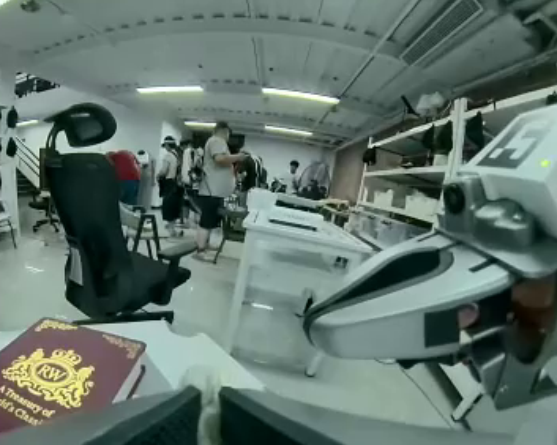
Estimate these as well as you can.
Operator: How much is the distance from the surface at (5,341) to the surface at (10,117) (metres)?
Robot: 3.65
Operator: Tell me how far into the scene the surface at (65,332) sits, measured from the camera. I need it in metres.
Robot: 0.18
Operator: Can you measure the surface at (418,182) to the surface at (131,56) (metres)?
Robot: 4.25
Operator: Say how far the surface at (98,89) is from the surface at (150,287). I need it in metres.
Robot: 5.08
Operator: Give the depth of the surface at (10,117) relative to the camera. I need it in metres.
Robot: 1.74
